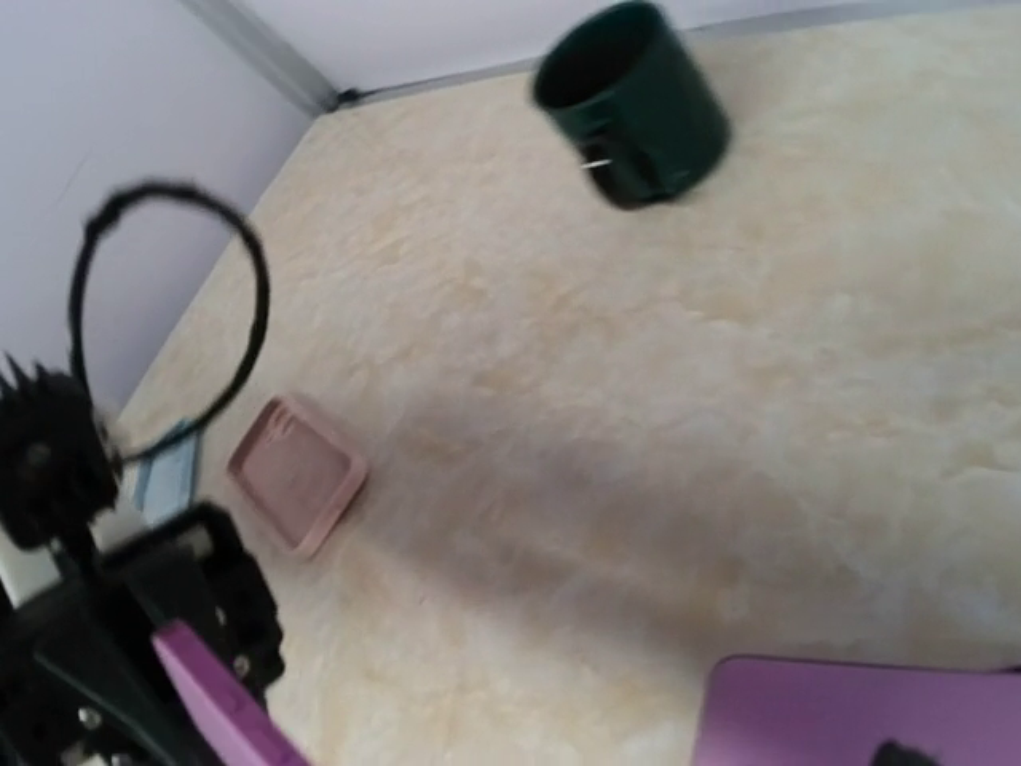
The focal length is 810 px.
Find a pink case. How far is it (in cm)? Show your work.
Location: (299, 471)
Edges: (262, 520), (332, 419)
Apparent size = sqrt((332 - 262)^2 + (520 - 419)^2) = 123 px
Actual size: about 8.4 cm
Distance = focal length * actual size / apparent size = 810 * 8.4 / 123 = 55.3 cm
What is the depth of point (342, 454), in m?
0.521
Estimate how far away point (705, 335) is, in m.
0.388
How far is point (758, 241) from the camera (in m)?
0.398
